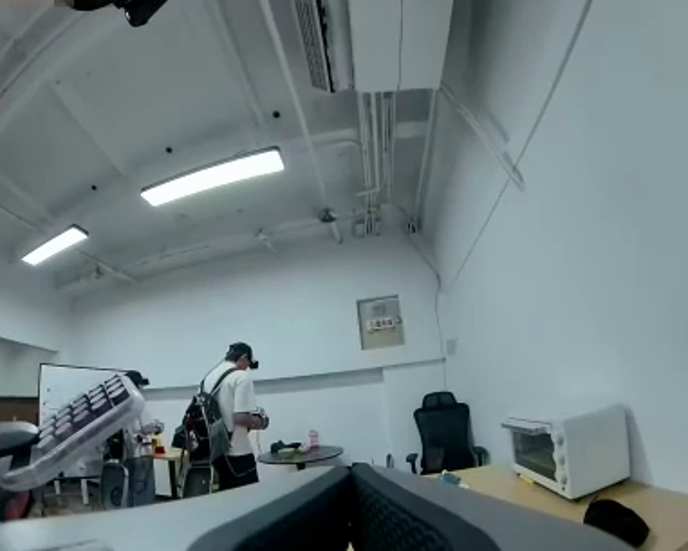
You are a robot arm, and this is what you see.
Comparing how far the point at x=262, y=364 and the point at x=362, y=154 are from the camera, the farther is the point at x=262, y=364.
The distance from the camera to the point at x=353, y=403 comes out to 2.57 m.
From where the picture was taken, the point at x=445, y=396 is about 2.25 m away.
Relative to the camera, the point at x=185, y=149 sits at a depth of 2.35 m.
The point at x=239, y=349 appears at a camera distance of 1.93 m.
The point at x=172, y=331 sits 3.13 m from the camera.
The distance separating the point at x=445, y=396 and the point at x=262, y=364 is roughly 1.93 m.
As the crow flies, the point at x=239, y=349 to the point at x=362, y=154 is 1.91 m.
